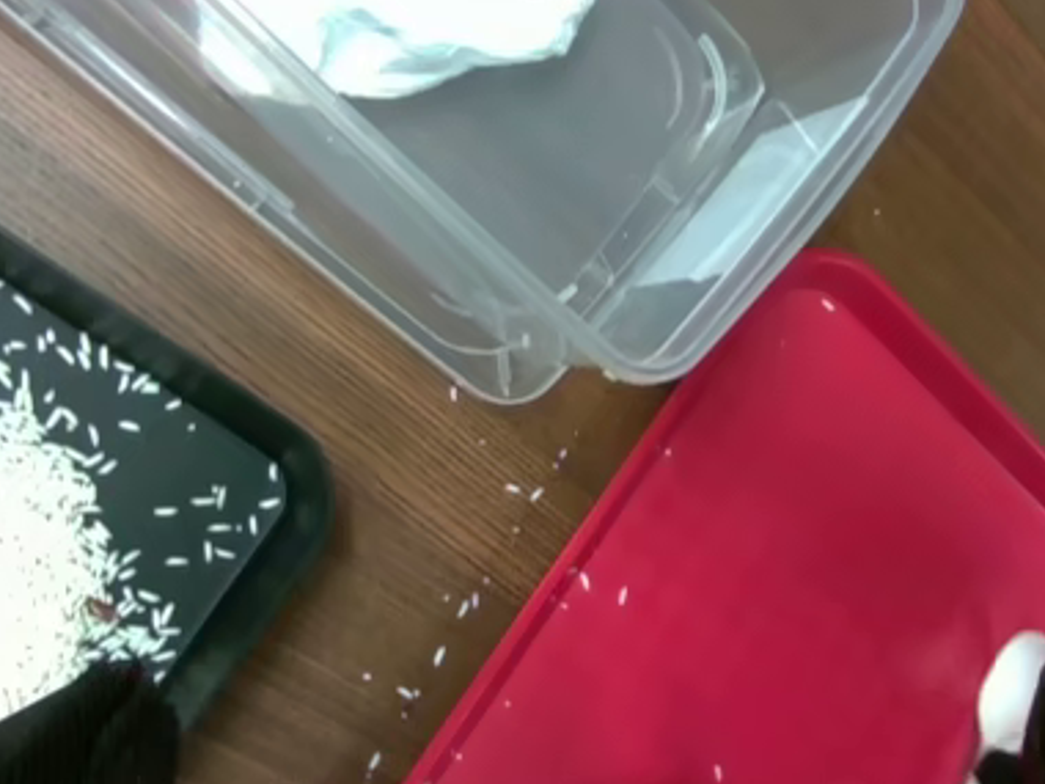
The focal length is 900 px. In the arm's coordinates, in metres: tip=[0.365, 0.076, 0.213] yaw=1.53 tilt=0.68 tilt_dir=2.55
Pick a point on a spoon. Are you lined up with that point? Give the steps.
Spoon: at (1013, 680)
Spot straight below the gripper: (335, 557)
Gap right in the image ≈ 0.300 m
Gap up in the image ≈ -0.060 m
Image right, in the arm's axes = (cos(yaw), sin(yaw)) = (cos(1.53), sin(1.53)) = (0.041, 0.999)
Image up, in the arm's axes = (-sin(yaw), cos(yaw)) = (-0.999, 0.041)
Move = gap right * image right + gap up * image up = 0.300 * (0.041, 0.999) + (-0.060) * (-0.999, 0.041) = (0.072, 0.297) m
New position = tip + move = (0.365, 0.076) + (0.072, 0.297) = (0.437, 0.373) m
Distance to move = sqrt(0.072^2 + 0.297^2) = 0.306 m
Lined up (within 0.02 m)? 0.306 >= 0.02, so no
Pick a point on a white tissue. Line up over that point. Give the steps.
White tissue: at (389, 20)
Spot straight below the gripper: (335, 557)
Gap right in the image ≈ 0.007 m
Gap up in the image ≈ 0.181 m
Image right, in the arm's axes = (cos(yaw), sin(yaw)) = (cos(1.53), sin(1.53)) = (0.041, 0.999)
Image up, in the arm's axes = (-sin(yaw), cos(yaw)) = (-0.999, 0.041)
Move = gap right * image right + gap up * image up = 0.007 * (0.041, 0.999) + 0.181 * (-0.999, 0.041) = (-0.181, 0.014) m
New position = tip + move = (0.365, 0.076) + (-0.181, 0.014) = (0.184, 0.090) m
Distance to move = sqrt((-0.181)^2 + 0.014^2) = 0.182 m
Lined up to begin with (within 0.02 m)? 0.182 >= 0.02, so no
